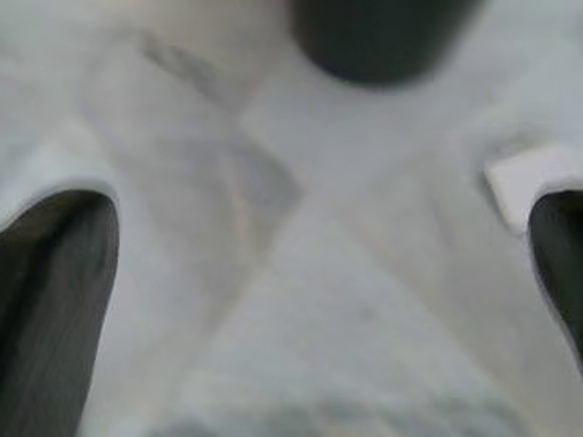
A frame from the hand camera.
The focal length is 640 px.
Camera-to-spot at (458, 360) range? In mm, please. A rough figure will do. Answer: 708 mm
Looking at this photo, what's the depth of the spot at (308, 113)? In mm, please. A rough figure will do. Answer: 810 mm
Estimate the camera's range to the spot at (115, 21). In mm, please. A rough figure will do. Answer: 845 mm
